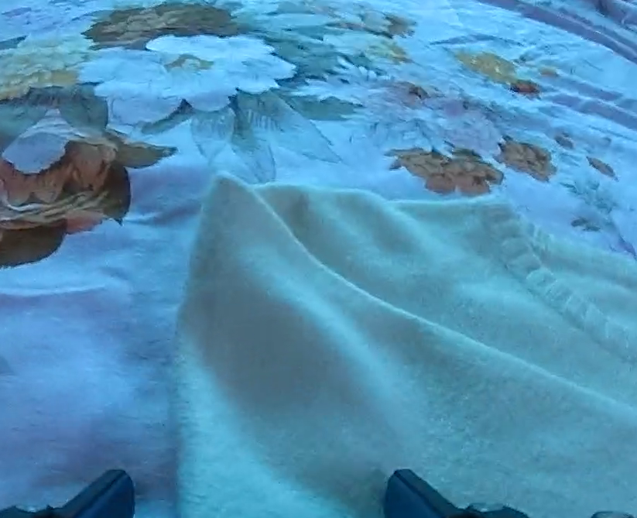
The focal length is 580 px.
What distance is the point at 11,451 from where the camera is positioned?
14.7 cm

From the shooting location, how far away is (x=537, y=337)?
21.0cm

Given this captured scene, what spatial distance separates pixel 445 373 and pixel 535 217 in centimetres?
13.0

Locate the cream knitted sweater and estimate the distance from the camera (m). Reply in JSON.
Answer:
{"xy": [473, 363], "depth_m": 0.191}

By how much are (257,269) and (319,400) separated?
0.152ft

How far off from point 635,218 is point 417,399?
21.9 centimetres

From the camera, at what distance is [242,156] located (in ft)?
0.90

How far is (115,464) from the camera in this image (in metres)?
0.15

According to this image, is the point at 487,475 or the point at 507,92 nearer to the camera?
the point at 487,475

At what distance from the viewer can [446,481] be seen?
0.15 meters

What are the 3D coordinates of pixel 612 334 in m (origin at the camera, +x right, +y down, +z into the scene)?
(0.124, 0.028, 0.218)

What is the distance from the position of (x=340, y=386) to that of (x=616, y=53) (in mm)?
671

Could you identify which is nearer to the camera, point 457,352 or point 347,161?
point 457,352

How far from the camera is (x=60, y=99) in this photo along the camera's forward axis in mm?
304

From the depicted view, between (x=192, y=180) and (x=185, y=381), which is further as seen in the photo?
(x=192, y=180)

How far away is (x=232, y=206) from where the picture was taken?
0.20 m

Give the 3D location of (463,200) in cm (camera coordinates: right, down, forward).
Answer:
(7.0, -2.9, 27.2)

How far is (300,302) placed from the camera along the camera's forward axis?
0.18 meters
